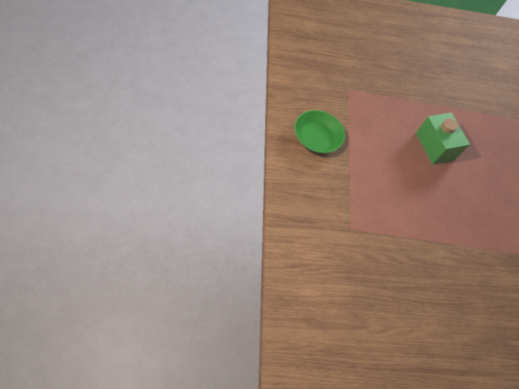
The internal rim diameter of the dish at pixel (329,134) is 4.2 in.
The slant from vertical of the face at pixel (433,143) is 0°.
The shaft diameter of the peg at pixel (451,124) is 1.2 in.
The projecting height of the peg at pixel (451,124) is 0.6 in.
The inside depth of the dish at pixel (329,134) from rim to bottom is 0.7 in.
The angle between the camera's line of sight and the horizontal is 60°.
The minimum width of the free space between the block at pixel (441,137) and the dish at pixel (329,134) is 7.3 in.
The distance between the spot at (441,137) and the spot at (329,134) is 9.4 in.
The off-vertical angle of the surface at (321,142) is 90°.
